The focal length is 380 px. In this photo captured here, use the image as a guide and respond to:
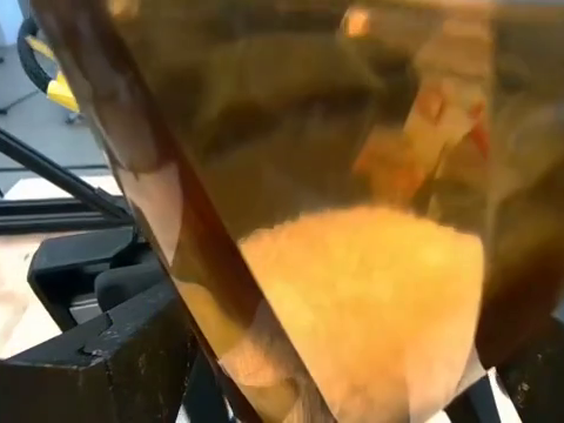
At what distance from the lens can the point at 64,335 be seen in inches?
2.68

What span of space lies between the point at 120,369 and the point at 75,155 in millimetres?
3163

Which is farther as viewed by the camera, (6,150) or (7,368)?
(6,150)

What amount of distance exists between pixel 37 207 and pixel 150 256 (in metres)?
0.59

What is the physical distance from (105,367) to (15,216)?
0.66 m

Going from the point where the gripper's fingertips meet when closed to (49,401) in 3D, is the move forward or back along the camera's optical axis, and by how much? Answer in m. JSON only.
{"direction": "back", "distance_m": 0.057}

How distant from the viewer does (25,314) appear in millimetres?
457

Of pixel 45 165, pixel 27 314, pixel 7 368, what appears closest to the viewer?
pixel 7 368

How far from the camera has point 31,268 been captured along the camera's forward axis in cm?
13.4

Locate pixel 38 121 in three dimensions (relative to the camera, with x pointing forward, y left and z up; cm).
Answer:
(339.6, 208.5, 77.2)

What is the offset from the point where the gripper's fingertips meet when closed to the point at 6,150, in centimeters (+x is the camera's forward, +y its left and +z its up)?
(41.4, 37.9, 9.9)

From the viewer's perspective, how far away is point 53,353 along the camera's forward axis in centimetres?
6.1

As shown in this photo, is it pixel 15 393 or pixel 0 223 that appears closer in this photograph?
pixel 15 393

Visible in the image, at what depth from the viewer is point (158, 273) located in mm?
130

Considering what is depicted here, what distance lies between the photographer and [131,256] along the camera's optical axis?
0.459 feet

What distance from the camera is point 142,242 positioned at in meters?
0.14

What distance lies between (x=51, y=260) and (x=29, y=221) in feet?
1.80

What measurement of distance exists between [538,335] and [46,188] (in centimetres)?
77.8

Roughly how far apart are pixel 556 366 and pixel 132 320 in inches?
3.26

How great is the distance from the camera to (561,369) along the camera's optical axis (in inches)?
2.72

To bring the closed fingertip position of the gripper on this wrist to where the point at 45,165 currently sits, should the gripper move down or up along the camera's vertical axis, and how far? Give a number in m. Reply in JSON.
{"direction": "up", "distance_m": 0.083}

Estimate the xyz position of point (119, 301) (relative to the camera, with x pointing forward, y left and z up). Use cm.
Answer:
(13.1, 5.4, -3.0)

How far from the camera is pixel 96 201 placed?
577 millimetres

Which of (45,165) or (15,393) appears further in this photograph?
(45,165)

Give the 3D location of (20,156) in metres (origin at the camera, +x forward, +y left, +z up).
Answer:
(0.530, 0.348, 0.073)

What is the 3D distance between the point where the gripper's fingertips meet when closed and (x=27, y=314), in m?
0.48

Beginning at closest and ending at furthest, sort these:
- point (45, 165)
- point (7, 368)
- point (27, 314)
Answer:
point (7, 368), point (27, 314), point (45, 165)
